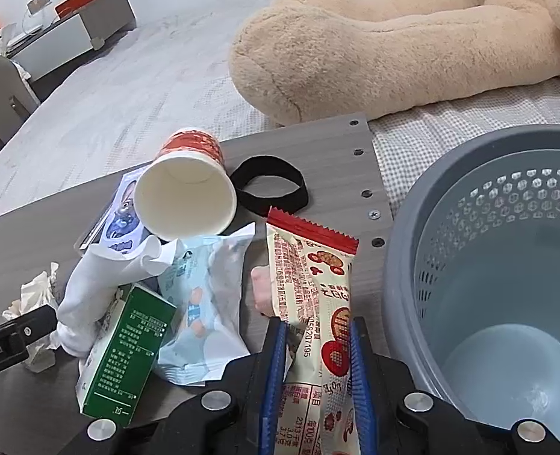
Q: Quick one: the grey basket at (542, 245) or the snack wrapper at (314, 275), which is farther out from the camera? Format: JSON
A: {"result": "grey basket"}
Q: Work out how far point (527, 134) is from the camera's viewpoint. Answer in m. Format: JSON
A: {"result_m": 0.222}
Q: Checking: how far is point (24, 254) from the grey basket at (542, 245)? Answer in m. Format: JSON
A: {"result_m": 0.543}
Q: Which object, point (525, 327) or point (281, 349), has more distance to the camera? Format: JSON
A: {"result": "point (525, 327)"}
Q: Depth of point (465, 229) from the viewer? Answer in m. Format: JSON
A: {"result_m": 0.264}
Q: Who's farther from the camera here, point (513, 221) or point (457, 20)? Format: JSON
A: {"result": "point (457, 20)"}
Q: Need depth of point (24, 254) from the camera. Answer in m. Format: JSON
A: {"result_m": 0.350}
